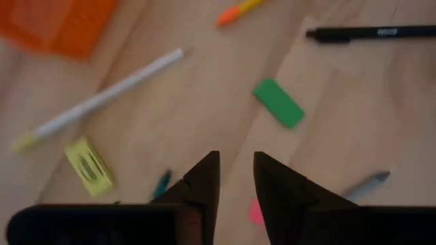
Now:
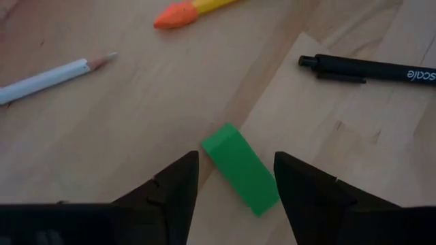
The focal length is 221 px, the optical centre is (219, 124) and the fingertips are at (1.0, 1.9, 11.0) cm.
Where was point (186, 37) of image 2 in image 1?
[235, 29]
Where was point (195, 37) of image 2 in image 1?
[240, 27]
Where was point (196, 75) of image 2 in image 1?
[243, 52]
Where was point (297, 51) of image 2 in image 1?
[304, 27]
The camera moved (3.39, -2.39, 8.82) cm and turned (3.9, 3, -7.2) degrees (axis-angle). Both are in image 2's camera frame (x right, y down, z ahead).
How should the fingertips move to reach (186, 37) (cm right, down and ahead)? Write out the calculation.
In image 1: (235, 29)
Lens distortion: small
With the camera's turn undone = (235, 29) rotated by (-3.9, -3, 7.2) degrees = (234, 49)
Disparity in x = 234 - 186 = 48 px
Pixels from centre = 234 - 219 = 15 px
Depth = (focal length * move right - pixels from centre * move ahead) / disparity = (221 * 3.39 - 15 * 8.82) / 48 = (749.19 - 132.3) / 48 = 616.89 / 48 = 12.9 cm
Right of the camera = (x - centre x) * depth / focal length = (186 - 219) * 12.9 / 221 = -1.9 cm
Down from the camera = (y - centre y) * depth / focal length = (37 - 124) * 12.9 / 221 = -5.1 cm
Offset = (right, down, depth) - fingertips = (-1.9, -5.1, 12.9) - (1.0, 1.9, 11.0) = (-2.9, -7.0, 1.9) cm
Between the fingers? no
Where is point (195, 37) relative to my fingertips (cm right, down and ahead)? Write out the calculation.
In image 1: (240, 27)
Lens distortion: small
With the camera's turn undone = (240, 27) rotated by (-3.9, -3, 7.2) degrees = (239, 47)
Disparity in x = 239 - 195 = 44 px
Pixels from centre = 239 - 219 = 20 px
Depth = (focal length * move right - pixels from centre * move ahead) / disparity = (221 * 3.39 - 20 * 8.82) / 44 = (749.19 - 176.4) / 44 = 572.79 / 44 = 13.0 cm
Right of the camera = (x - centre x) * depth / focal length = (195 - 219) * 13.0 / 221 = -1.4 cm
Down from the camera = (y - centre y) * depth / focal length = (37 - 124) * 13.0 / 221 = -5.1 cm
Offset = (right, down, depth) - fingertips = (-1.4, -5.1, 13.0) - (1.0, 1.9, 11.0) = (-2.4, -7.0, 2.0) cm
Between the fingers? no
